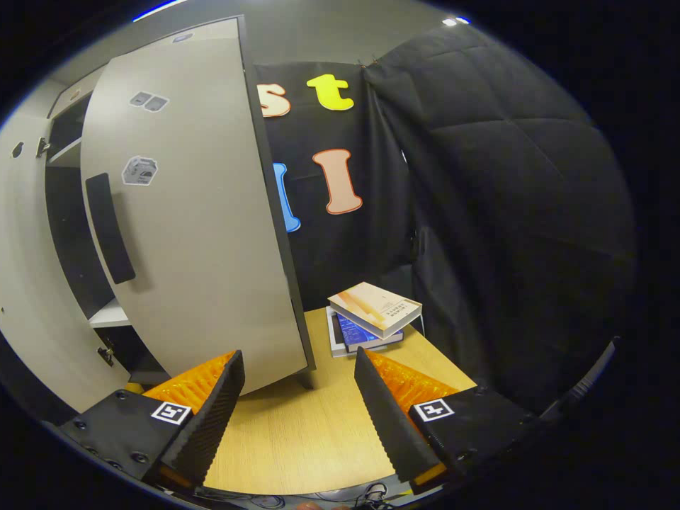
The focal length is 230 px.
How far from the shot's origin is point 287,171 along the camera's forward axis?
0.760 metres

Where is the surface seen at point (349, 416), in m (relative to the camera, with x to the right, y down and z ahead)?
(0.040, 0.373, 0.356)

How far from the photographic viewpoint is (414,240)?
3.232ft

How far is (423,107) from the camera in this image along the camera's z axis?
25.30 inches

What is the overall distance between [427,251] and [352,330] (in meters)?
0.534

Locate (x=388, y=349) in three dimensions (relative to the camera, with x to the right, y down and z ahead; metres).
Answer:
(0.155, 0.313, 0.615)

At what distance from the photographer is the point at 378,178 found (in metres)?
0.932

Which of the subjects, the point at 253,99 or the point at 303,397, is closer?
the point at 253,99

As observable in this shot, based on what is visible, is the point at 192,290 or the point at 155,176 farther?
the point at 192,290

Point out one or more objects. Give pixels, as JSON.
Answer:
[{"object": "light wooden table", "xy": [297, 439]}, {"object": "tall grey shoe cabinet", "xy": [13, 283]}]

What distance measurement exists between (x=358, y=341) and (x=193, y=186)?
56.2 cm

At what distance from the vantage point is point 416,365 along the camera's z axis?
1.748 ft

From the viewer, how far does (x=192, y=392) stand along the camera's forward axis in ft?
0.237

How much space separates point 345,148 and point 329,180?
0.610 feet

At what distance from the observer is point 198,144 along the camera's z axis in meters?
0.218

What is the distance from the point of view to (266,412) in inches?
14.45

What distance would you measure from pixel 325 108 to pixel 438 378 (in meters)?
1.170

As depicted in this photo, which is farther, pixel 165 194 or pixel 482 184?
pixel 482 184
